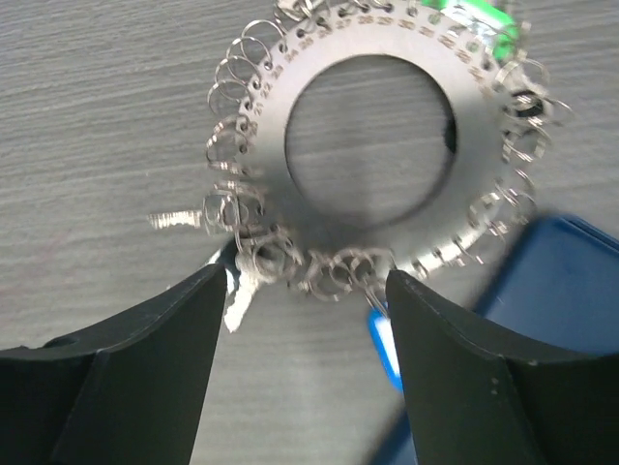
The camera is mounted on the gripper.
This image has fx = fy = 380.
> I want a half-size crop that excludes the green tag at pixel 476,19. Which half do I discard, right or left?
Right
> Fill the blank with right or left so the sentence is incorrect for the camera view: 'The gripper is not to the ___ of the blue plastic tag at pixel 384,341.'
Left
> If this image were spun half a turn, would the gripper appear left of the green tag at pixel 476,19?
No
